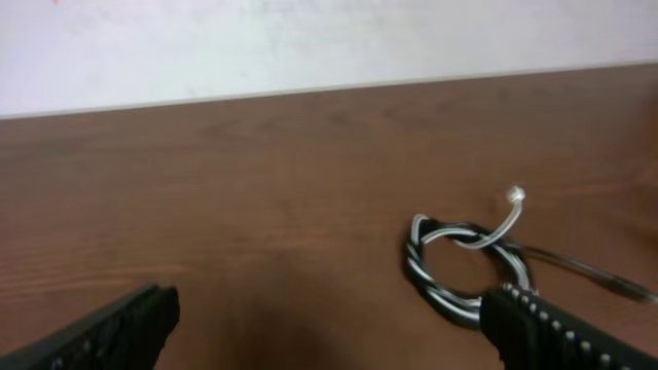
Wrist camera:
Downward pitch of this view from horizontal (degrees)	43
